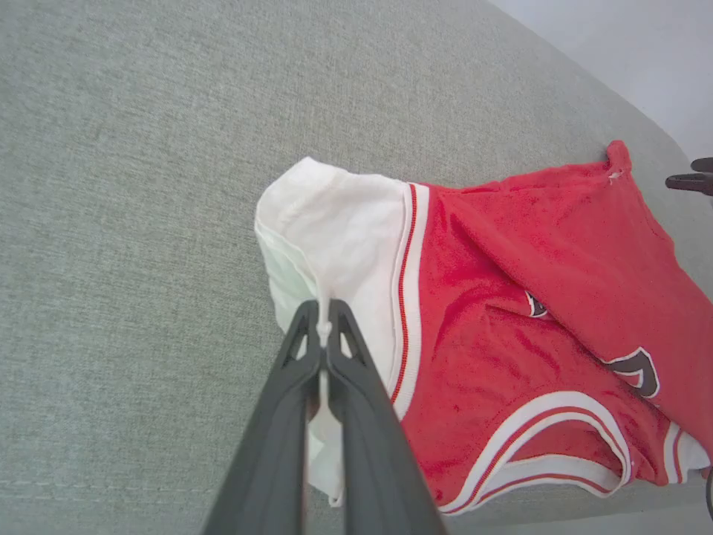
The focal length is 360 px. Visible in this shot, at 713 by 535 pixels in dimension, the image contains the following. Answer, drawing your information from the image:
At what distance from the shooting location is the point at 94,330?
0.445 ft

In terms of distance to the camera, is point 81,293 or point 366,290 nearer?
point 81,293

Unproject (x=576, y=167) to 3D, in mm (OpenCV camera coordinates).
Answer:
(177, -80, 301)

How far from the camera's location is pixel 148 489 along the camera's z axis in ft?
0.46

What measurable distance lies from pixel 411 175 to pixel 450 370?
0.380ft

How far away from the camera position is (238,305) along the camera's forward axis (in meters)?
0.16

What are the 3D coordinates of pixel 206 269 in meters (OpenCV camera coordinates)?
(-0.066, 0.001, 0.158)

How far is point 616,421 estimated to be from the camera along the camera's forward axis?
255mm

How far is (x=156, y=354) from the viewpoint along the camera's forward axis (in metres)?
0.14

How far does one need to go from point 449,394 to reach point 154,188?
0.589 feet

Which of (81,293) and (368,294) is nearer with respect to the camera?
(81,293)

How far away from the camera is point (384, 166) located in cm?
21.5

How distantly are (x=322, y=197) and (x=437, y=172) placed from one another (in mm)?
91

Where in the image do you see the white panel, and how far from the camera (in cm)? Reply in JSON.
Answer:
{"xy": [340, 224], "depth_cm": 18.2}

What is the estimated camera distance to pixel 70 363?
0.13m

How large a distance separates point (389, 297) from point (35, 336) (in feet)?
0.49

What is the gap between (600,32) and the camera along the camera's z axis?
59.1 centimetres

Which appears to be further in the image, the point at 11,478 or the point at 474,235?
the point at 474,235
